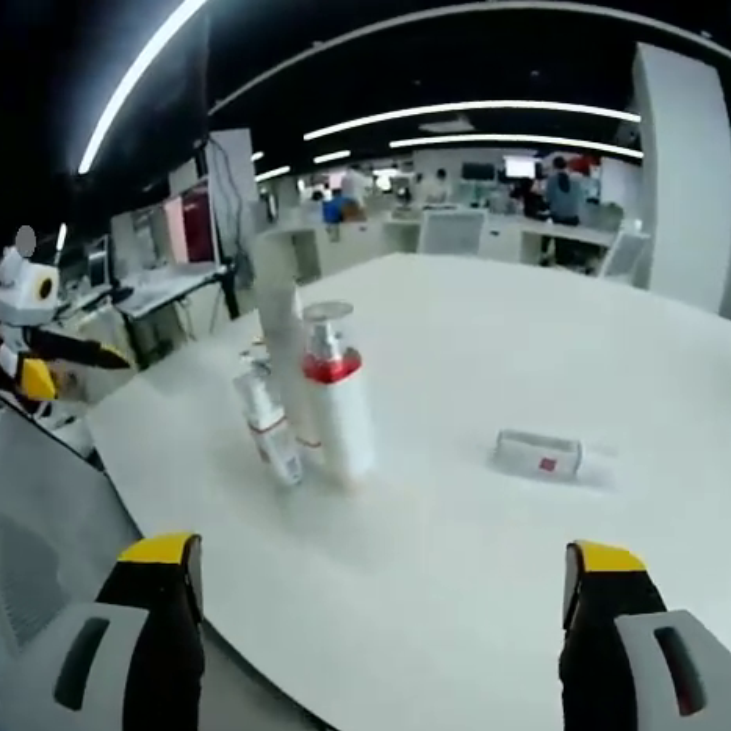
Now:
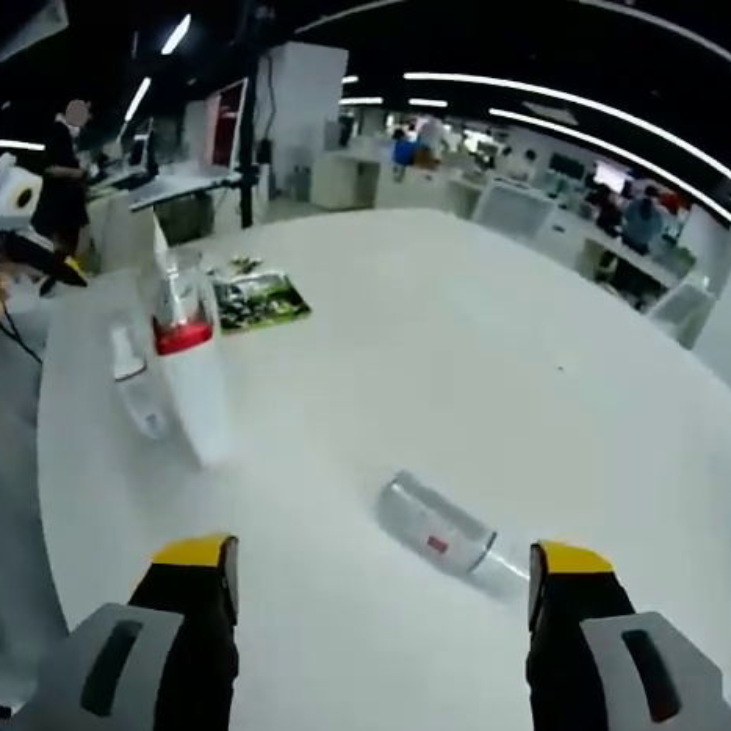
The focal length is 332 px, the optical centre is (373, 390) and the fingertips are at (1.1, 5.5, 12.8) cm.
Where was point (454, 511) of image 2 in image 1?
[550, 441]
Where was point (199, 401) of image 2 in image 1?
[355, 423]
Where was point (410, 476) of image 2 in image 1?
[510, 430]
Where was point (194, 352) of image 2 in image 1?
[352, 378]
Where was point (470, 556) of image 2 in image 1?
[571, 463]
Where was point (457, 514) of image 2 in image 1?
[551, 438]
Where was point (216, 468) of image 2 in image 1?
[365, 480]
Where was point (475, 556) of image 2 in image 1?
[574, 462]
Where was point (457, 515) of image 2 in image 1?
[554, 442]
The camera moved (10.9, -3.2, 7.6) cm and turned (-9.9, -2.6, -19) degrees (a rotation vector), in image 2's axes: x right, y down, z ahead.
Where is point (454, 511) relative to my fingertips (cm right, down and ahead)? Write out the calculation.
In image 1: (550, 441)
Lens distortion: too large to triangulate
Depth by eye ~ 21.1 cm
Right of the camera ~ 5.5 cm
Down from the camera ~ 8.3 cm
Offset = (right, down, depth) - fingertips = (5.5, 8.3, 21.1) - (1.1, 5.5, 12.8) = (4.4, 2.8, 8.3) cm
If I closed now, would that point be between the fingertips? no
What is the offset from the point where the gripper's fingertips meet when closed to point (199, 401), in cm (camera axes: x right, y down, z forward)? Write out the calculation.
In image 1: (355, 423)
Lens distortion: too large to triangulate
Depth by eye ~ 18.8 cm
Right of the camera ~ -10.9 cm
Down from the camera ~ 0.7 cm
Offset = (right, down, depth) - fingertips = (-10.9, 0.7, 18.8) - (1.1, 5.5, 12.8) = (-12.0, -4.8, 6.0) cm
If I closed now, would that point be between the fingertips? no
